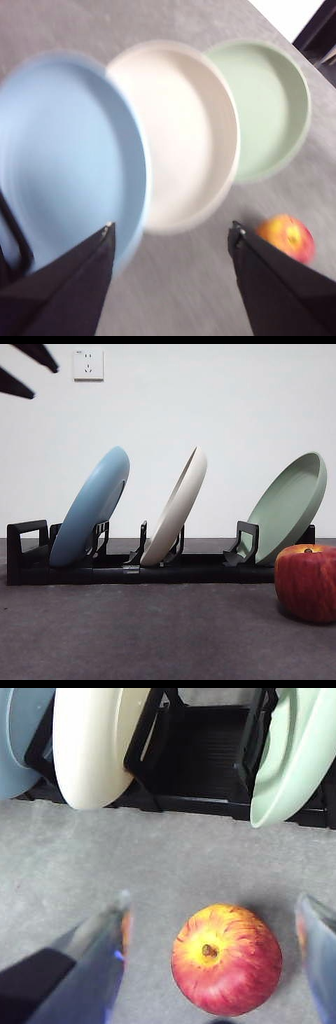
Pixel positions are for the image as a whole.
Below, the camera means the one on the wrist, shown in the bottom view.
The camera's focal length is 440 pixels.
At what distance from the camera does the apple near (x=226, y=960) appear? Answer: 274 mm.
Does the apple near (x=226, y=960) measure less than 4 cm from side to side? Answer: No
